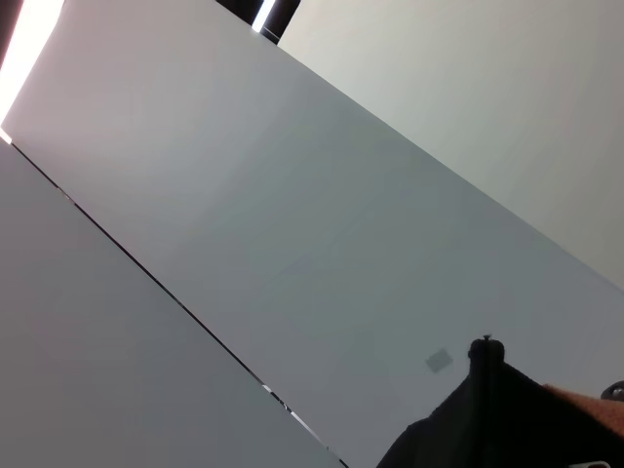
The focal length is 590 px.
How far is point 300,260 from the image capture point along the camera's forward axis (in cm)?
78.7

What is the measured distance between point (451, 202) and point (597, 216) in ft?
3.295

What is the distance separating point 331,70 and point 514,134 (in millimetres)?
573

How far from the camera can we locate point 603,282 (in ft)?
2.109

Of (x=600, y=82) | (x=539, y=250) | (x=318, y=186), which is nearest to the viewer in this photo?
(x=539, y=250)

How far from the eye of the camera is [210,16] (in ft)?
2.752

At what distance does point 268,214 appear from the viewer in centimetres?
80.5

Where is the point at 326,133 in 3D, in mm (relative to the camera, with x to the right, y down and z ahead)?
(27, -134, 769)

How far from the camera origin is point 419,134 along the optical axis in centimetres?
170.8

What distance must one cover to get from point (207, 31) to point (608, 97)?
113.4 cm

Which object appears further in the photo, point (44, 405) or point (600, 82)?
point (600, 82)

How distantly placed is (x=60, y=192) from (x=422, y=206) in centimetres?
58.1

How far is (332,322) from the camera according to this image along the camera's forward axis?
0.769 meters

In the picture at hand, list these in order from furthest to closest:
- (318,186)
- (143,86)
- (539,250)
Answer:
(143,86) > (318,186) > (539,250)

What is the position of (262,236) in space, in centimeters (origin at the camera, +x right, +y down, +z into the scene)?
(-5.8, 0.0, 81.0)

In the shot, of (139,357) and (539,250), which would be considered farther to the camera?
(139,357)

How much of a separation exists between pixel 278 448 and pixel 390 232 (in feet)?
1.012

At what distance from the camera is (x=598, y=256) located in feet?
4.945

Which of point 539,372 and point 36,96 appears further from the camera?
point 36,96

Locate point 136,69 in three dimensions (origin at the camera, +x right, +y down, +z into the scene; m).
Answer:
(-0.252, -0.249, 0.891)

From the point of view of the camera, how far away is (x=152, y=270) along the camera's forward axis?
0.884 m

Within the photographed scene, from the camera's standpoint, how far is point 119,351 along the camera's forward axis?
0.803 meters

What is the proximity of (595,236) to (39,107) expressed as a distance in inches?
51.39
